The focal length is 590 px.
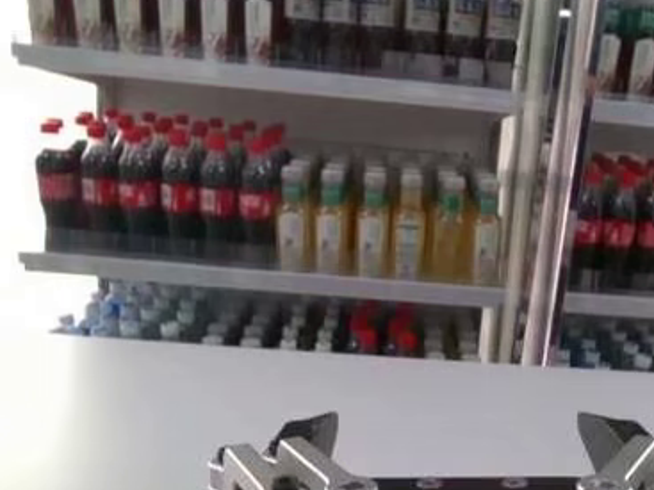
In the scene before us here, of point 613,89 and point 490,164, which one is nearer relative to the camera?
point 613,89

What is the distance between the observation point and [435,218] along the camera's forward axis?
1.092m

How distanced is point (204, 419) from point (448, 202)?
28.36 inches

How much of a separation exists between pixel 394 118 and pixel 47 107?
932 millimetres

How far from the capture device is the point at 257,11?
1069mm

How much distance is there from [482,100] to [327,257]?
0.399m

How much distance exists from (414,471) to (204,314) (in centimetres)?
94.8

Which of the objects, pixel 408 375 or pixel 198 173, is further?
pixel 198 173

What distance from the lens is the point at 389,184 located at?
111.8 centimetres

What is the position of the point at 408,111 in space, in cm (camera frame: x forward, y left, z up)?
(138.0, -19.5, 31.0)

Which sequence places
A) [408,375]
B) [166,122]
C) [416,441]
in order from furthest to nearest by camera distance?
[166,122] → [408,375] → [416,441]

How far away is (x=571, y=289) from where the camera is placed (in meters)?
1.060

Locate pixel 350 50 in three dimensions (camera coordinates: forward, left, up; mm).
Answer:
(1069, -45, 342)

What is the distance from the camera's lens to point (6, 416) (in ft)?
1.563

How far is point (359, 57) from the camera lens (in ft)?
3.504

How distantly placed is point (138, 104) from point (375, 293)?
759 millimetres

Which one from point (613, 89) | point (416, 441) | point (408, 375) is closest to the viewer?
point (416, 441)

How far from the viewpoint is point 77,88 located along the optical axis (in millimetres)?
1671

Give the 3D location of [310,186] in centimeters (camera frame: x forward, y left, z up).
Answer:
(113.7, 2.5, 10.9)

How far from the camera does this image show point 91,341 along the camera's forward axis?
610mm

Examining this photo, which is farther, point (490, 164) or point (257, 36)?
point (490, 164)

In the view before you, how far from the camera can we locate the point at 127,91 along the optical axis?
1.467 metres

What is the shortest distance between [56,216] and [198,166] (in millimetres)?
280
